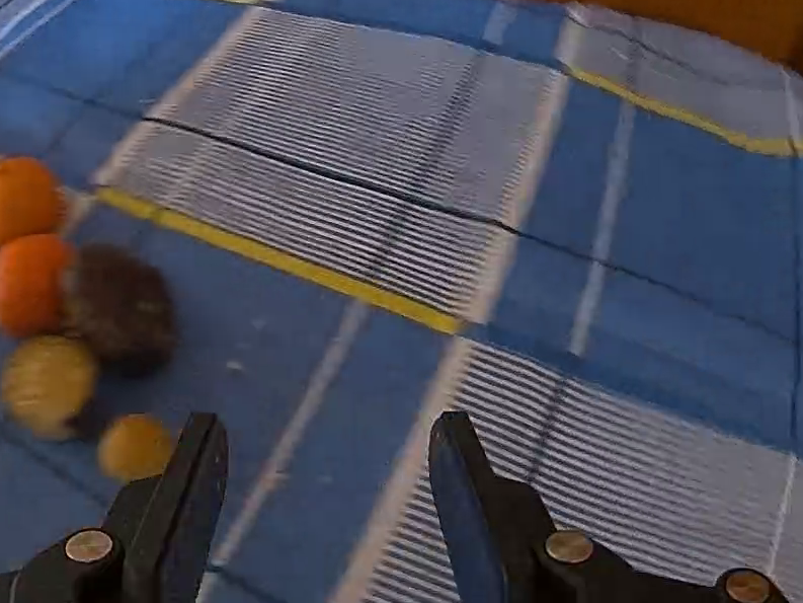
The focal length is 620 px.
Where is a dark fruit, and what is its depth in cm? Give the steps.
Location: (124, 309)
Edges: (119, 375), (122, 247)
Apparent size = √((122 - 119)² + (375 - 247)²) = 128 px
True size ≈ 4.3 cm
Distance from the camera = focal length · true size / apparent size = 620 · 4.3 / 128 = 20.8 cm
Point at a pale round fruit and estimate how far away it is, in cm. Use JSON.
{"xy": [50, 385], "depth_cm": 18.6}
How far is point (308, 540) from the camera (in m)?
0.175
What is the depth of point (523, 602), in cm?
6.9
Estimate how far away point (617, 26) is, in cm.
30.6
